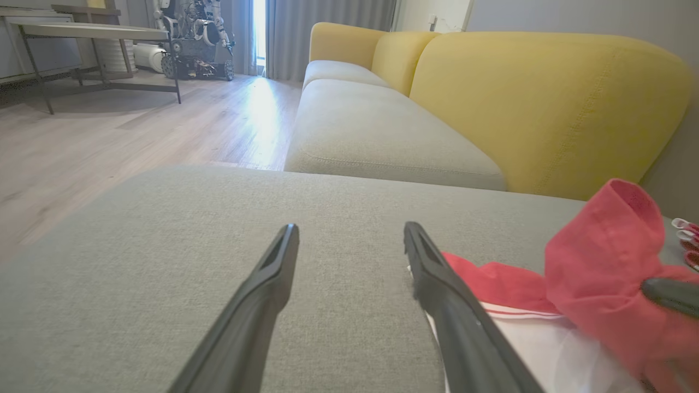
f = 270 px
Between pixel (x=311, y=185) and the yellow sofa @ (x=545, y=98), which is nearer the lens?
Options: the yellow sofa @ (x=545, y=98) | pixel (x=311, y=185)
pixel (x=311, y=185)
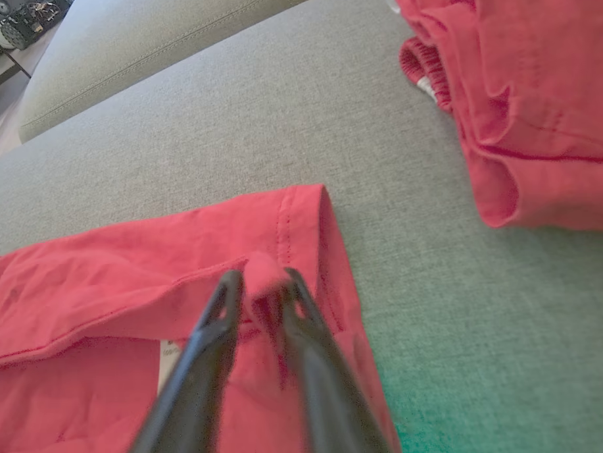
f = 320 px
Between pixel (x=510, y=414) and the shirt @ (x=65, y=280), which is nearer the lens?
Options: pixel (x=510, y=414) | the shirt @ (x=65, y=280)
pixel (x=510, y=414)
